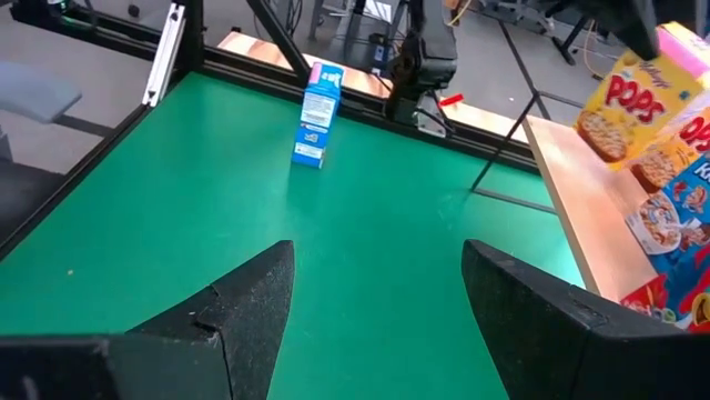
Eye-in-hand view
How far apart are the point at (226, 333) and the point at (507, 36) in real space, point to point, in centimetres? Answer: 423.3
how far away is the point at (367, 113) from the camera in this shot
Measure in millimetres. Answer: 618
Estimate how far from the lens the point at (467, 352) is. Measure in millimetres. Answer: 381
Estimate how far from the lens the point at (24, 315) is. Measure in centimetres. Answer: 29.9
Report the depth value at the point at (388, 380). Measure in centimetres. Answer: 34.2
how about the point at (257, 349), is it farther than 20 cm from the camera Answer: No
